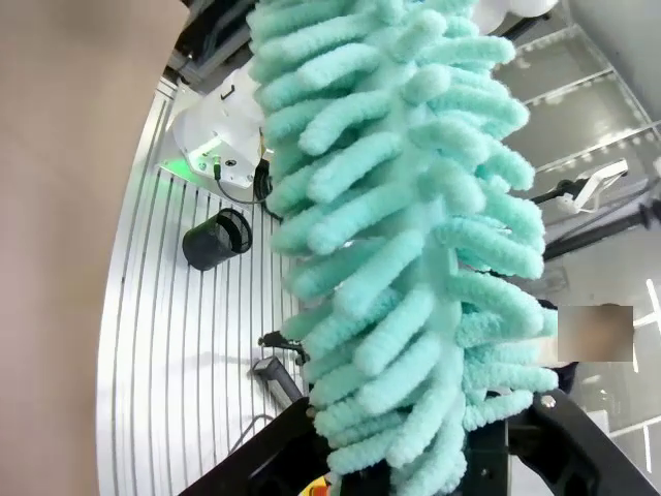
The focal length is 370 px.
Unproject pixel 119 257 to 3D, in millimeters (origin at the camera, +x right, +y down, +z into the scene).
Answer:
(-332, 7, 527)

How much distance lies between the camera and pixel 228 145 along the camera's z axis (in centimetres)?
64.5

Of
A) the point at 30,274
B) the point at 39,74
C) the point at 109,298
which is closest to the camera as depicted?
the point at 30,274

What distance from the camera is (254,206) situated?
0.806 meters

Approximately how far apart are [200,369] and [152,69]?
49.4cm

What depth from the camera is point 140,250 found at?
56.6 cm

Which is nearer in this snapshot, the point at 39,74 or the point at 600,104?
the point at 39,74

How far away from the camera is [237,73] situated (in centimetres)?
58.3

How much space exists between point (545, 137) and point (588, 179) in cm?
176.9

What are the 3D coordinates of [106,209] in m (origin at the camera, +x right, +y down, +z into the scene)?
(-0.254, -0.050, 0.373)

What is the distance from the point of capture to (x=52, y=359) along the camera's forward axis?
0.277 meters

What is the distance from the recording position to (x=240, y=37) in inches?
54.62

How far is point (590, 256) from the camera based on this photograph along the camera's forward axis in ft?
6.902

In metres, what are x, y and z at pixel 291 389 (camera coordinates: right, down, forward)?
(-0.073, 0.259, 0.681)

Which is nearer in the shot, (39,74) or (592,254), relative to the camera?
(39,74)

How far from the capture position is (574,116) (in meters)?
2.309

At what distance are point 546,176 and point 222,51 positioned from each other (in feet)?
7.529

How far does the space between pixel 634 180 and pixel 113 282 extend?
2.911 metres

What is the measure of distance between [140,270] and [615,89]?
10.713ft

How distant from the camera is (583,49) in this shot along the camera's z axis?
91.34 inches

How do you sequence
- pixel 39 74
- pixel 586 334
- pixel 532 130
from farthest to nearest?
pixel 532 130
pixel 586 334
pixel 39 74

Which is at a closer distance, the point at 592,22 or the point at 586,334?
the point at 586,334

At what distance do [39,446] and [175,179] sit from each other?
1.701 feet
